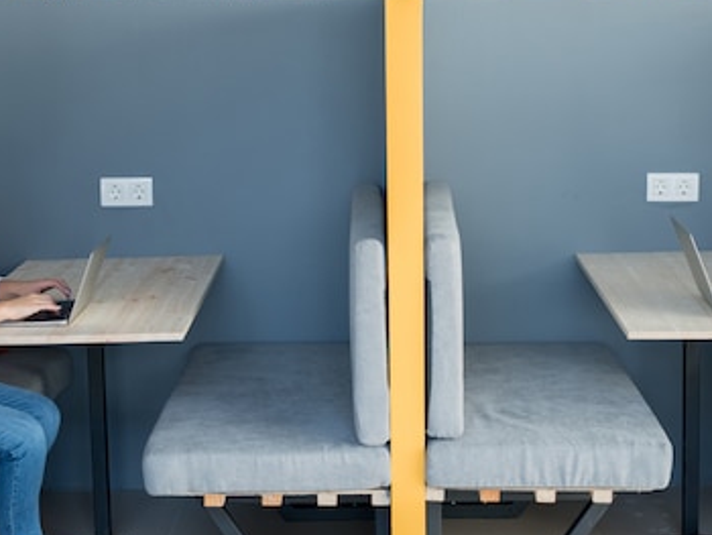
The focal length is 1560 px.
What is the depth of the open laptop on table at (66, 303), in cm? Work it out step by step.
Opposite edges: (109, 238), (28, 322)
True size ≈ 28.8 cm
Size in the image = √((109 − 28)² + (322 − 238)²) = 117 px
Distance = focal length × true size / size in the image = 1560 × 28.8 / 117 = 384.0 cm
